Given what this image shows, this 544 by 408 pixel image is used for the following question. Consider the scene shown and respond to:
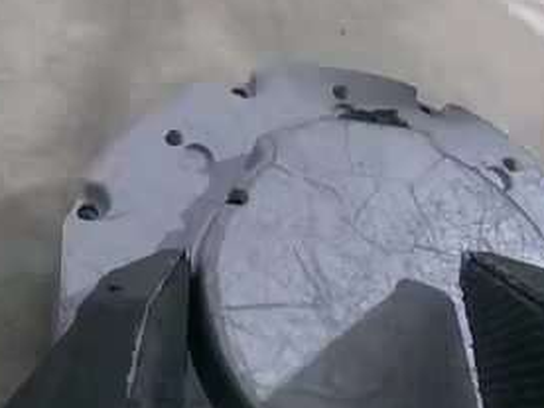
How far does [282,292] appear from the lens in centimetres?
10.7

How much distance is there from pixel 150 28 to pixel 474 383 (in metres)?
0.111

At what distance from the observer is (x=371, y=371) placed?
0.103m

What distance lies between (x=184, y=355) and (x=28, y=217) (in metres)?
0.046

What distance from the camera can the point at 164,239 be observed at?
0.123 meters

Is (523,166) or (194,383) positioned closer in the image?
(194,383)

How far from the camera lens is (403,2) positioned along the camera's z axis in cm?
24.5

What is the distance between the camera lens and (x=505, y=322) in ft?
0.298

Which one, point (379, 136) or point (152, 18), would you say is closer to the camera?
point (379, 136)

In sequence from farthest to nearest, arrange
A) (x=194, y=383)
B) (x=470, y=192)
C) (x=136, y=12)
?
(x=136, y=12)
(x=470, y=192)
(x=194, y=383)

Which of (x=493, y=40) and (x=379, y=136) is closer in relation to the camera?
(x=379, y=136)

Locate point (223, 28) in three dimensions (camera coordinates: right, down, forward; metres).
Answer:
(-0.012, -0.043, 0.192)

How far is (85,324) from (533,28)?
235 mm

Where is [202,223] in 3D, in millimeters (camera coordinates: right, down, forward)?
(-11, 3, 124)

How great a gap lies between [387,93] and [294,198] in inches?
2.08

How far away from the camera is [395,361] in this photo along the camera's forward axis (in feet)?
0.343

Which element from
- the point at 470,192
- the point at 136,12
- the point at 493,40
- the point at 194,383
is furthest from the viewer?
the point at 493,40

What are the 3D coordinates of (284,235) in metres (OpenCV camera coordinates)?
(0.002, 0.005, 0.114)

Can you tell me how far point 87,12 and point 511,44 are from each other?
154 mm

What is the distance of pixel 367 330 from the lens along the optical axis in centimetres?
10.7

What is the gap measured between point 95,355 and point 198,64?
10.8cm

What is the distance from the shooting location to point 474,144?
0.145 metres

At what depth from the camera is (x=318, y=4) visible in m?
0.220
